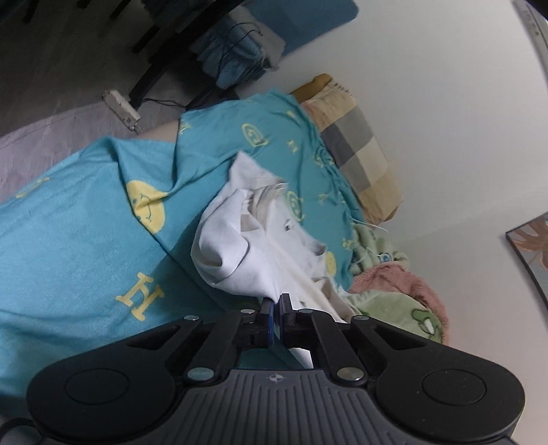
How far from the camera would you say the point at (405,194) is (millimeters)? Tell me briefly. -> The point at (405,194) appears at a camera distance of 1366 mm.
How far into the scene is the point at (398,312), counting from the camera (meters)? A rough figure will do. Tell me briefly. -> From where the picture was taken, the point at (398,312) is about 0.62 m away.
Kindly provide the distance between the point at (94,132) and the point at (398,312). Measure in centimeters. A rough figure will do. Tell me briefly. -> The distance of the point at (94,132) from the point at (398,312) is about 106 cm.
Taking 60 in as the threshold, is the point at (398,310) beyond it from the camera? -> nope
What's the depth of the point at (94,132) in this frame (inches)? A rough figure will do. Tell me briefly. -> Measured from the camera, the point at (94,132) is 24 in away.
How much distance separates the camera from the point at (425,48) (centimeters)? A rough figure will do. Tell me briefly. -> In camera coordinates, the point at (425,48) has a depth of 89 cm.
